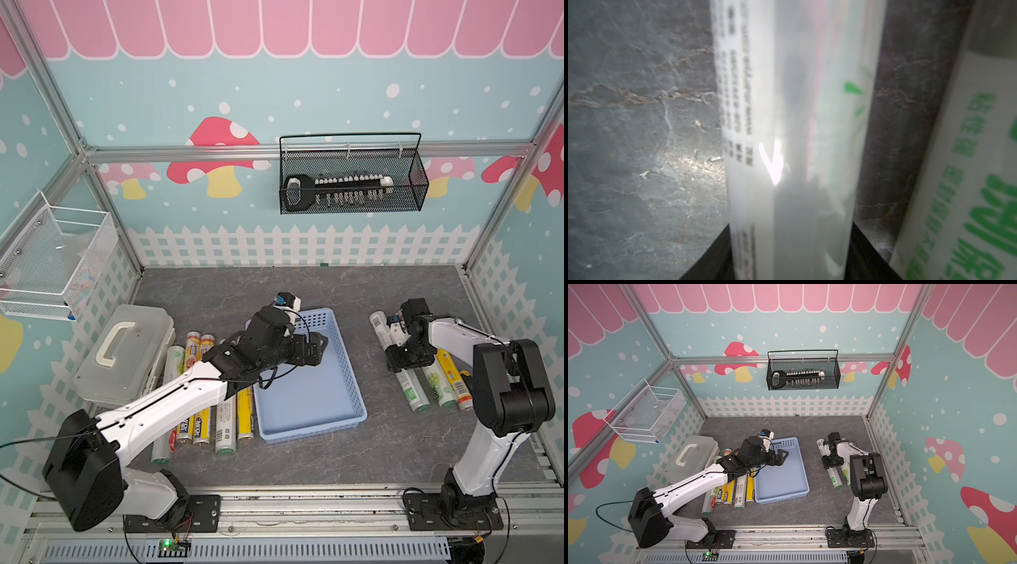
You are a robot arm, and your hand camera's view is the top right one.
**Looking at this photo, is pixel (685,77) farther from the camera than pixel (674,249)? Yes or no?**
no

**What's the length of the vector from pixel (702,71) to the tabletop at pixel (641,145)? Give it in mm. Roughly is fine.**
55 mm

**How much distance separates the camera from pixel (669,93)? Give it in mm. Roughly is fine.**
81 mm

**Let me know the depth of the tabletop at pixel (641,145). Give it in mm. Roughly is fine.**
89 mm

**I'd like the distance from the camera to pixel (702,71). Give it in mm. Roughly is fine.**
78 mm

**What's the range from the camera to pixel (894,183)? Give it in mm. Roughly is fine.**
90 mm

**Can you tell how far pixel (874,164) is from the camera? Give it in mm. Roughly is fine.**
88 mm

